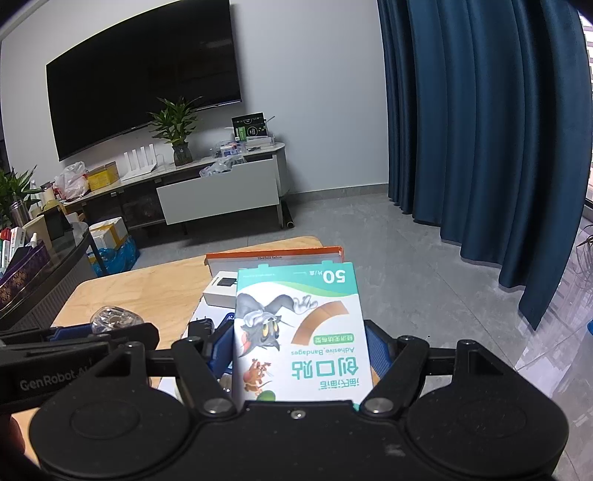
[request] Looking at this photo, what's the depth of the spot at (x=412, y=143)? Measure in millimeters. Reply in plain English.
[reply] In camera coordinates, the spot at (x=412, y=143) has a depth of 1334 mm.
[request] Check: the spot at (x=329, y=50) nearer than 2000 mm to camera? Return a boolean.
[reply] true
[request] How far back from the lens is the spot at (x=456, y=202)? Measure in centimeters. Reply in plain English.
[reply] The spot at (x=456, y=202) appears at a camera distance of 111.0 cm.
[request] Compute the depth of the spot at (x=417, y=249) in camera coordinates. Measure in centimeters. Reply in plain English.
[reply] The spot at (x=417, y=249) is at a depth of 120.9 cm.
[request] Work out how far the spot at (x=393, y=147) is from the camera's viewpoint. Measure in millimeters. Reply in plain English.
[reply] In this image, the depth of the spot at (x=393, y=147) is roughly 1536 mm.
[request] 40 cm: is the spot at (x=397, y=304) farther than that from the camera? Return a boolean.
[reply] true
